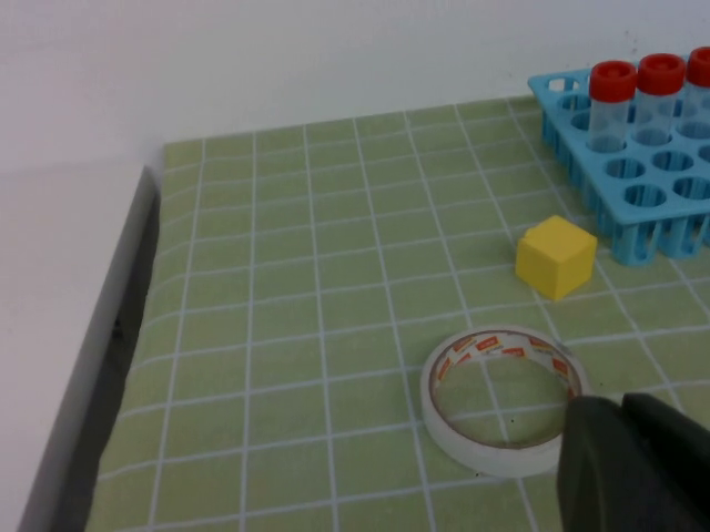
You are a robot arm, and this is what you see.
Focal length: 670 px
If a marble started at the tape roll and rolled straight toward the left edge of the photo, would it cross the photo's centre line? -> Yes.
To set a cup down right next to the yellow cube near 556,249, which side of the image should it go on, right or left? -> Right.
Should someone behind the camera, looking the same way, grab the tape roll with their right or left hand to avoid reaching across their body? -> Right.
